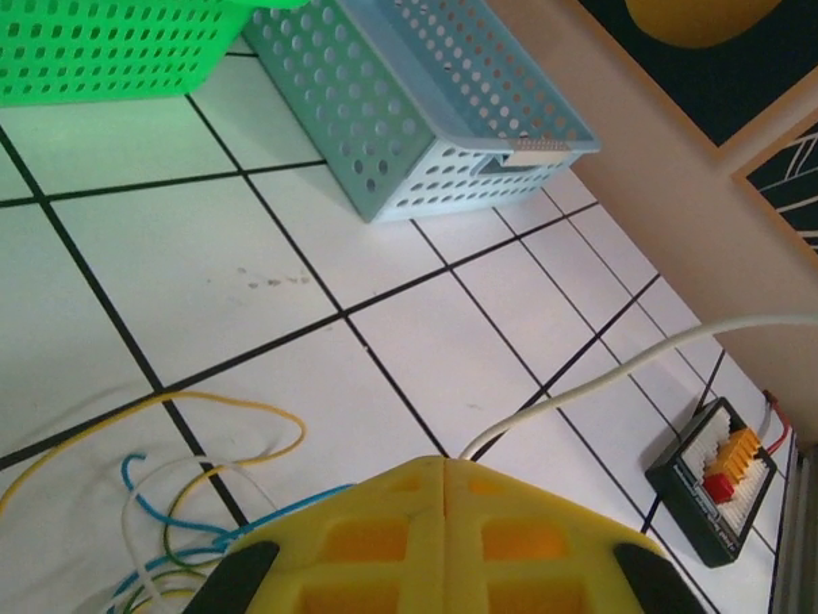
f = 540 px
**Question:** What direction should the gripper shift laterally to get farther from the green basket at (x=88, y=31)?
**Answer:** right

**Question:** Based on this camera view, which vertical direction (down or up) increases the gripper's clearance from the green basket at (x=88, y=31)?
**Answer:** down

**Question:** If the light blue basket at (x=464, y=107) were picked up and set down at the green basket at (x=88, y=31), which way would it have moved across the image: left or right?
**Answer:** left

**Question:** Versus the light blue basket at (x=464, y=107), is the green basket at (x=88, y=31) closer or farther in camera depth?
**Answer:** closer

